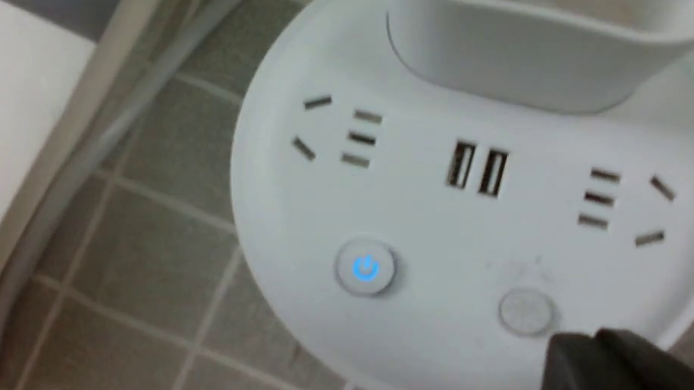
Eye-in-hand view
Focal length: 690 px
**Question:** Between the surface at (x=349, y=319) and the surface at (x=688, y=275), what's the distance in cm?
**Answer:** ~8.7 centimetres

**Question:** Report the depth value at the surface at (x=425, y=337). Give it in cm.
**Answer:** ~17.7 centimetres

**Question:** If I'm looking through this camera, how far away is the surface at (x=653, y=253) in cm?
**Answer:** ~17.6 centimetres

**Question:** Please determine whether the surface at (x=480, y=17) is closer to the camera than the surface at (x=40, y=44). (Y/N)
**Answer:** Y

**Question:** What's the depth to the surface at (x=349, y=319) in cm?
**Answer:** ~18.0 centimetres

**Question:** The surface at (x=480, y=17) and the surface at (x=653, y=253): distance in cm?
**Answer:** ~8.3 centimetres

